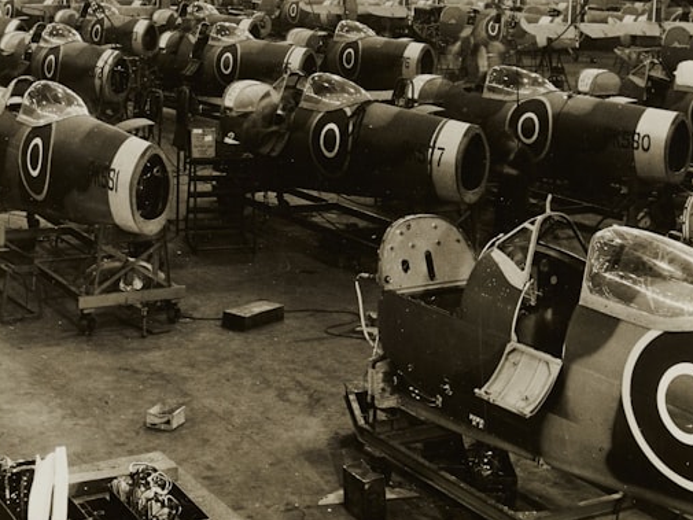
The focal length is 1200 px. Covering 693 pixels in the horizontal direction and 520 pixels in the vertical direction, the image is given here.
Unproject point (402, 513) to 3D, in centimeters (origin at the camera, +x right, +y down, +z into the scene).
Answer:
(34, 151, 725)

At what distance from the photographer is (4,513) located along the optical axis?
16.0ft

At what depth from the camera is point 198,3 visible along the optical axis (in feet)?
91.6

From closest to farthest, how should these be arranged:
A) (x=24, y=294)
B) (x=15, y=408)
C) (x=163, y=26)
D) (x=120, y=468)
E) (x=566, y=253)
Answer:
(x=120, y=468), (x=566, y=253), (x=15, y=408), (x=24, y=294), (x=163, y=26)

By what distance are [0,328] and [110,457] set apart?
3238 millimetres

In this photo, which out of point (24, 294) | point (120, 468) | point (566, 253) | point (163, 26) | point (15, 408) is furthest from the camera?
point (163, 26)

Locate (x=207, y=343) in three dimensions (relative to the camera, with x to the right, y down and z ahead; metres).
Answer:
(-1.20, 0.72, 10.47)

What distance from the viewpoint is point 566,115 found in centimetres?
1421

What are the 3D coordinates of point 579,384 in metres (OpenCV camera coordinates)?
(1.19, 0.64, 6.17)

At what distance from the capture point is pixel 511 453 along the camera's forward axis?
23.9 ft

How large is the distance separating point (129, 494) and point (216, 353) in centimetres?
526

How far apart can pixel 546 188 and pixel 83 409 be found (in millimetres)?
8269

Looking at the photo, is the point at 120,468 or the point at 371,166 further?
the point at 371,166

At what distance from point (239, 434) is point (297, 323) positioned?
2804 millimetres

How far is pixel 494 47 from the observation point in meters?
27.0

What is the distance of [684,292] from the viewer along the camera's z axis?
5.79 m

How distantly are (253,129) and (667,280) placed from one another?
8.40 meters

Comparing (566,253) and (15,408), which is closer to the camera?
(566,253)

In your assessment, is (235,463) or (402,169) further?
(402,169)

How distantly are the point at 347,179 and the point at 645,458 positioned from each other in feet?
26.2

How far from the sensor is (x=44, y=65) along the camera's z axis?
19.5m

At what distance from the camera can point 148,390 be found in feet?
30.3

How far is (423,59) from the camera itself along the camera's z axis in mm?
21512
